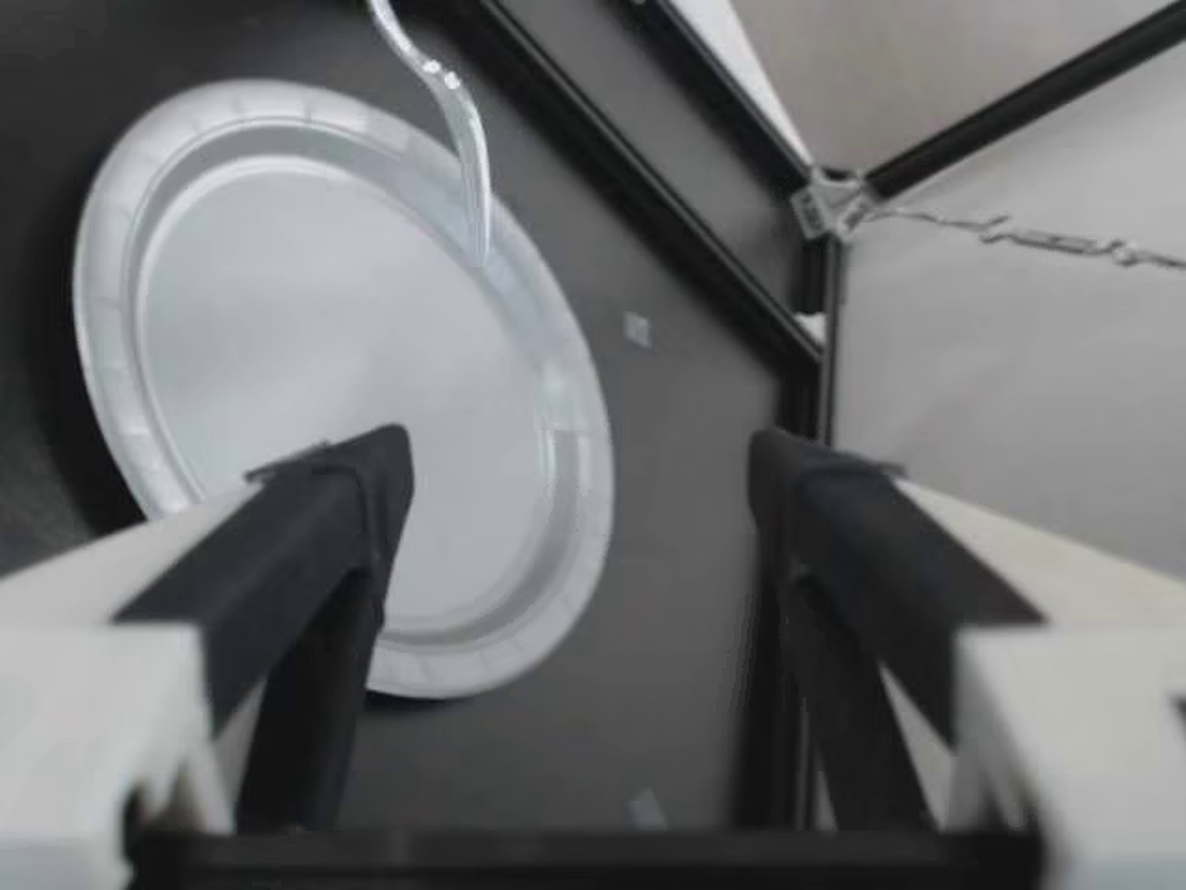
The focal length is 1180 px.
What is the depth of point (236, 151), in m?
0.465
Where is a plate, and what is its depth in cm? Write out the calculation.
Position in the image: (282, 297)
Edges: (99, 178), (600, 566)
Size in the image = sqrt((600 - 99)^2 + (566 - 178)^2) = 634 px
Physical size: about 25.9 cm
Depth = focal length * physical size / size in the image = 1180 * 25.9 / 634 = 48.2 cm
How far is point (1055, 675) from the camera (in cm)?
6.4
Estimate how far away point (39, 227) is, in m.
0.391
